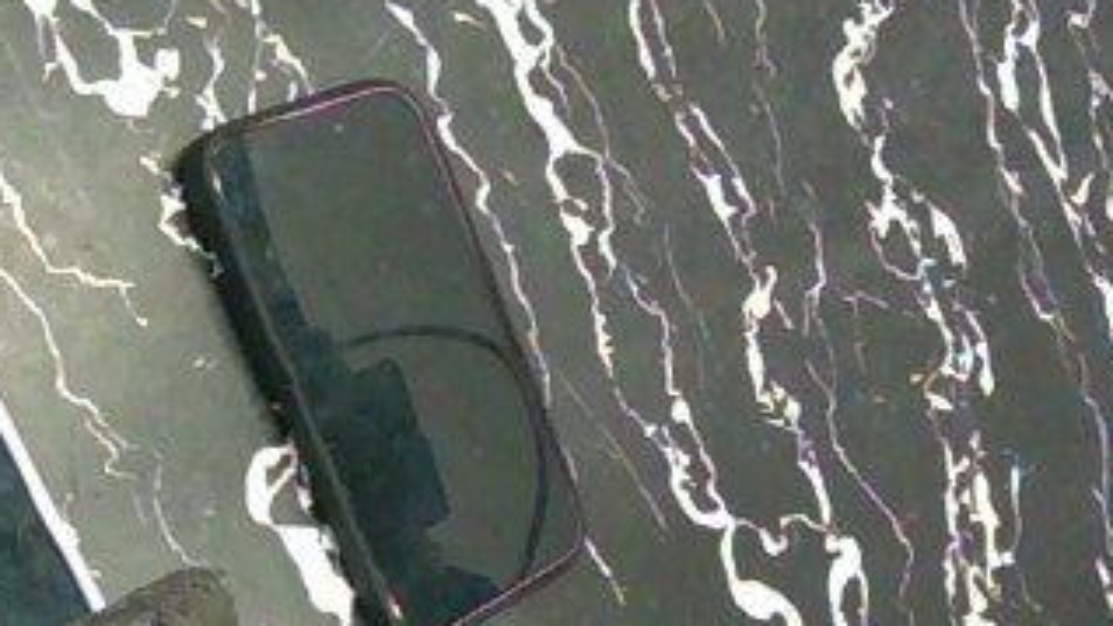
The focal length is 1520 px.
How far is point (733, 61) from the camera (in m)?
0.541
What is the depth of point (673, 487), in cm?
49.8
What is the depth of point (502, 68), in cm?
47.0
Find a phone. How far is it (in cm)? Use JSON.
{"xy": [320, 197], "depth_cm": 40.8}
